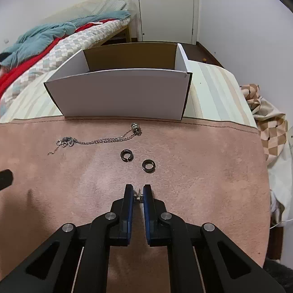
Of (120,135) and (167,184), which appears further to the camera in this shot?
(120,135)

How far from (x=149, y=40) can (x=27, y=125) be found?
225.0 centimetres

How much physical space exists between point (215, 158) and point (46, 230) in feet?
0.66

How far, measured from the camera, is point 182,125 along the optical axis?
0.549 ft

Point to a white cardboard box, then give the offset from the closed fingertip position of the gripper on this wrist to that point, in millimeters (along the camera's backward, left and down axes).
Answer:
(121, 94), offset (-20, 21, -101)

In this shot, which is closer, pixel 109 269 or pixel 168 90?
pixel 109 269

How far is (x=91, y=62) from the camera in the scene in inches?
8.42

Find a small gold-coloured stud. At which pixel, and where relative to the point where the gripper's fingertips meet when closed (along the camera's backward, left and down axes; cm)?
(139, 196), offset (0.7, -0.1, 0.3)

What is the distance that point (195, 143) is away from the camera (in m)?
0.15

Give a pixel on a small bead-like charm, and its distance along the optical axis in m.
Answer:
(135, 127), 0.159 m

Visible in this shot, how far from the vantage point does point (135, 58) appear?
0.21 m

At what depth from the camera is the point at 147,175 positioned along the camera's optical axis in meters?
0.13

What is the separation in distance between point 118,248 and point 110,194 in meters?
0.05

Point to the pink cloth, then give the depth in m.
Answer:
[206, 169], 0.135 m

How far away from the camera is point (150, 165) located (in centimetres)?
14.0

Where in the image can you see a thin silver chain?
[98, 141]

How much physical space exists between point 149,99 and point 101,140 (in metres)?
0.07

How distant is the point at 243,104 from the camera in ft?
0.64

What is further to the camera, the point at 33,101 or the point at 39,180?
the point at 33,101

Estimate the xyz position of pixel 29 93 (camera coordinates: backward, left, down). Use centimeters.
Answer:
(-25.2, 30.9, -14.9)

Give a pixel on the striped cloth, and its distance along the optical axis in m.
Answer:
(213, 90), 0.211 m

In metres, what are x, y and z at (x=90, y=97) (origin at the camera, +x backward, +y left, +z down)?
(-0.151, 0.067, -0.060)

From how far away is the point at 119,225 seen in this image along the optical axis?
0.07 meters
